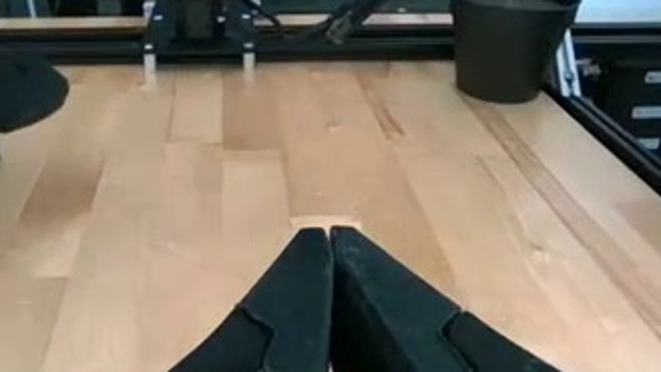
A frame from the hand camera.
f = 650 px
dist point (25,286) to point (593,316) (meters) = 0.330
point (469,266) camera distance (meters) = 0.421
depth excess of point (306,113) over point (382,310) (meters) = 0.526
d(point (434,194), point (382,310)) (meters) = 0.421
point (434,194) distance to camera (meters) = 0.492
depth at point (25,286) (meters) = 0.373
